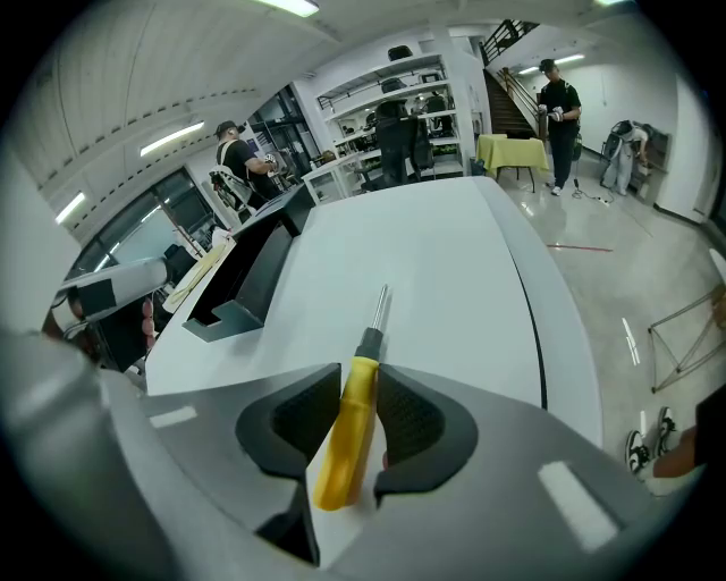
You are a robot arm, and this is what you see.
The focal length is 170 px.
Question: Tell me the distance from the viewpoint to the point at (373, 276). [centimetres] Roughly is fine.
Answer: 19 centimetres

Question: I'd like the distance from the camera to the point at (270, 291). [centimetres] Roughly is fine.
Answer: 22 centimetres

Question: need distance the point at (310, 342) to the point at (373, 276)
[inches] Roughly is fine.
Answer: 4 inches

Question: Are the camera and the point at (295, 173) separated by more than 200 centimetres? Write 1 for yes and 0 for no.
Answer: 1

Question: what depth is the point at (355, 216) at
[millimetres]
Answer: 314 millimetres

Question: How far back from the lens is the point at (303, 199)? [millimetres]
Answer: 420 millimetres

